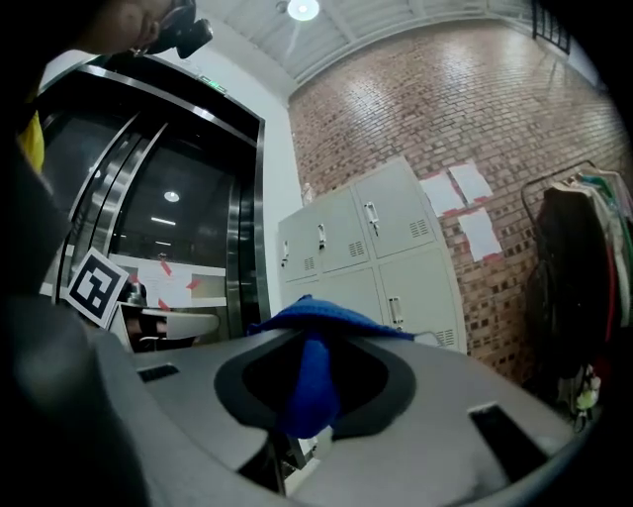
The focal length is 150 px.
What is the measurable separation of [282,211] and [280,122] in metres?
1.727

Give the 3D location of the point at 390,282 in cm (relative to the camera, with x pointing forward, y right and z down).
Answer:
(57.8, 30.2, 12.8)

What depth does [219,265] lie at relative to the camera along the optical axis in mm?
858

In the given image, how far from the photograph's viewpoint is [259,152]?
1.149 metres

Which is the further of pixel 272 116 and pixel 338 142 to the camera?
pixel 272 116

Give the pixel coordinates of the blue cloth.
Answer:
(315,380)

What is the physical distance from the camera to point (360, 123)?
1229 millimetres

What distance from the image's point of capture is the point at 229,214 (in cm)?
101.6

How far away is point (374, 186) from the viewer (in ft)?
2.210

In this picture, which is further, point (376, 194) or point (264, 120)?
point (264, 120)

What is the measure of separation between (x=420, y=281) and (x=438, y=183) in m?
0.782

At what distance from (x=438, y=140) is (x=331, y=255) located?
1.230 meters

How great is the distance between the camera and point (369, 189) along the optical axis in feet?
2.252

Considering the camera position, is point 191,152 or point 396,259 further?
point 191,152

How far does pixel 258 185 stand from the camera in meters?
1.033

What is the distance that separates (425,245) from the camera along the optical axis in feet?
1.689

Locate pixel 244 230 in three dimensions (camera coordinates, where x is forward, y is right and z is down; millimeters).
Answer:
(980, -507, -151)

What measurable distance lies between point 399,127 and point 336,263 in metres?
1.340
